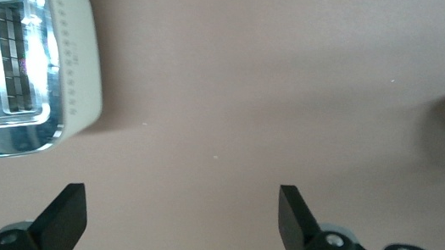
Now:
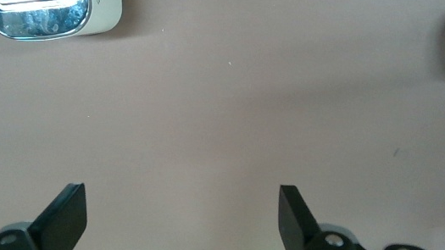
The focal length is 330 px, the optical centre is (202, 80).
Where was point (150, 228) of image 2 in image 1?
out of view
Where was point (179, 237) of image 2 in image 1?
out of view
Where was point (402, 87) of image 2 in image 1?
[396, 178]
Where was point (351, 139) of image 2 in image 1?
hidden
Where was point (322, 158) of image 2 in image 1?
out of view
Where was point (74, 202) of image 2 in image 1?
on the gripper
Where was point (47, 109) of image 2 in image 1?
[21, 208]
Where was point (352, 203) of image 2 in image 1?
out of view
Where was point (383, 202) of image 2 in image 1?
out of view
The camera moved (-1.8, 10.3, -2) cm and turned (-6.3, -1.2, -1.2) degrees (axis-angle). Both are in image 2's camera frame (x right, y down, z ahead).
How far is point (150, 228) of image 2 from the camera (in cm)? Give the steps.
Match in image 1: out of view, so can't triangulate
Depth by eye ≈ 68.4 cm
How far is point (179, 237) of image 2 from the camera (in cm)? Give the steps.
Match in image 1: out of view, so can't triangulate
Depth by eye ≈ 68.5 cm
